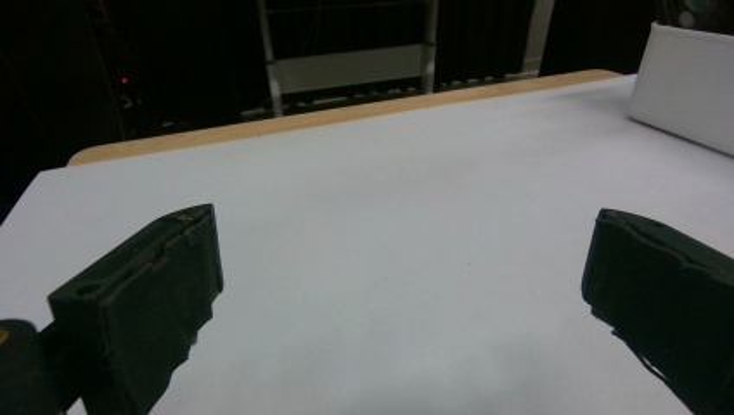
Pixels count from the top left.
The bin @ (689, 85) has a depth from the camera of 0.347 m.
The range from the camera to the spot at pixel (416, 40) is 1.847 m.
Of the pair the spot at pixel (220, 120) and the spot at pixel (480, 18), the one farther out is the spot at pixel (480, 18).
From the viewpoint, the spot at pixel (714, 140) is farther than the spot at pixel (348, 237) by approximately 0.087 m.
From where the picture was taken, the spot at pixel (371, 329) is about 0.193 m away.
